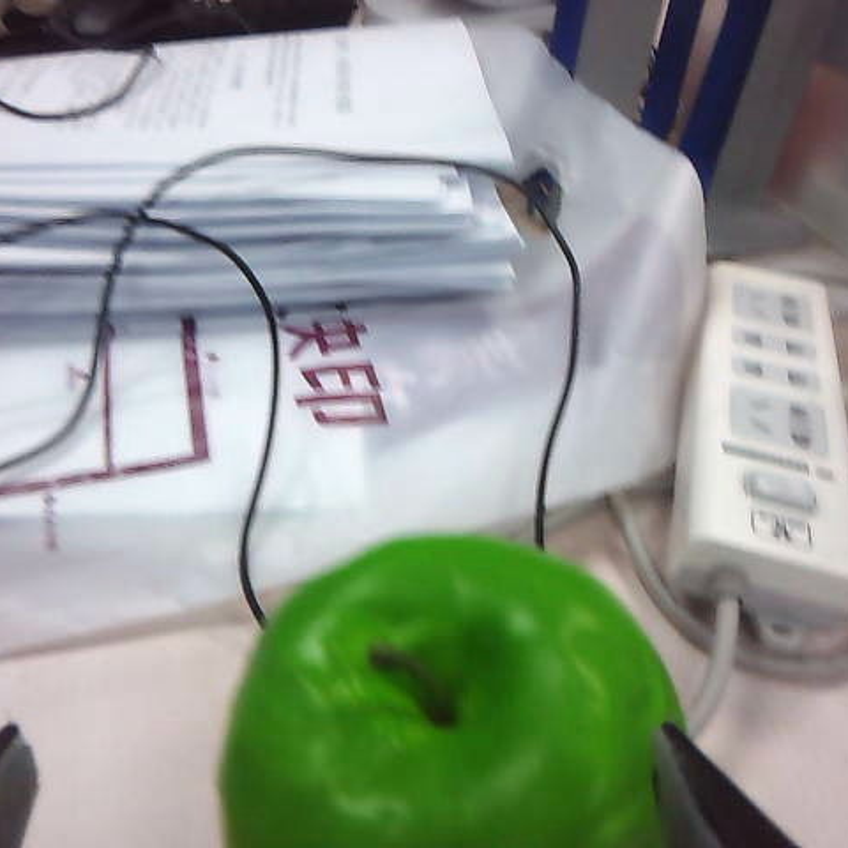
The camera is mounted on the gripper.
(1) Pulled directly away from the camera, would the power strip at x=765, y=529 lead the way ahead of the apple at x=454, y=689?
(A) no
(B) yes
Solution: (B)
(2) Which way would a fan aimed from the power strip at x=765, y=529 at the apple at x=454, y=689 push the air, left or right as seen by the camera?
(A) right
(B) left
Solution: (B)
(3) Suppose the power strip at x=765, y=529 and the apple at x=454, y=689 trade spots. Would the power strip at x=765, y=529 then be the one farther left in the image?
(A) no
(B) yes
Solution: (B)
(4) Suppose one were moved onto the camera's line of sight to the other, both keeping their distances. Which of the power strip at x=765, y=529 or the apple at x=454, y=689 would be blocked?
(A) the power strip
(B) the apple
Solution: (A)
